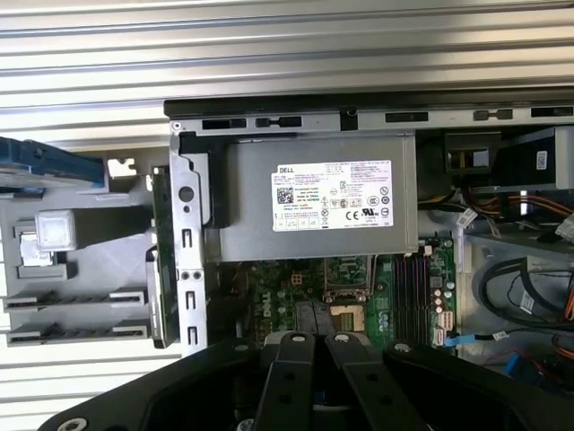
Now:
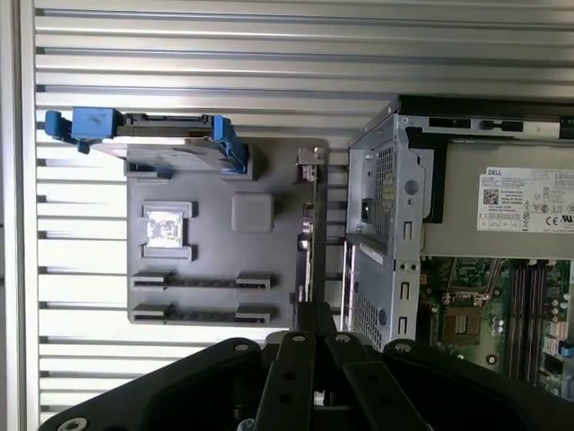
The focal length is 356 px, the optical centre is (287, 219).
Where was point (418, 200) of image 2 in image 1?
[194, 207]
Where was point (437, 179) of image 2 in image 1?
[214, 183]
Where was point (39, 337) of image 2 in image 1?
out of view
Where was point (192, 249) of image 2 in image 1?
[67, 266]
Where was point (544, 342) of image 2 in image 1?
[433, 333]
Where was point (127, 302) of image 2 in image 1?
[10, 324]
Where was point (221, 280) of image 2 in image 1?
[100, 295]
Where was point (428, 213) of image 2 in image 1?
[208, 219]
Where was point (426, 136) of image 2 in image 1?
[201, 140]
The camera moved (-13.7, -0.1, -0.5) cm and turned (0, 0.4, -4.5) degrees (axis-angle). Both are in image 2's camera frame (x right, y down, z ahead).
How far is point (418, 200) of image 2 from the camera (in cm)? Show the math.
Same point in image 1: (194, 207)
Lens distortion: small
With the camera's turn undone = (194, 207) rotated by (0, -0.4, 4.5) degrees = (193, 200)
Shift in x = 193 − 418 = -225 px
Pixels from centre = 193 − 287 = -94 px
Depth = (focal length × move right − pixels from centre × move ahead) ÷ shift = (356 × (-13.7) − (-94) × (-0.5)) ÷ (-225) = (-4877.2 − 47) ÷ (-225) = -4924.2 ÷ (-225) = 21.9 cm
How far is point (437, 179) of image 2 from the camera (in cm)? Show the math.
Same point in image 1: (214, 183)
Lens distortion: small
With the camera's turn undone = (214, 183) rotated by (0, -0.4, 4.5) degrees = (214, 177)
Shift in x = 214 − 437 = -223 px
Pixels from centre = 214 − 287 = -73 px
Depth = (focal length × move right − pixels from centre × move ahead) ÷ shift = (356 × (-13.7) − (-73) × (-0.5)) ÷ (-223) = (-4877.2 − 36.5) ÷ (-223) = -4913.7 ÷ (-223) = 22.0 cm
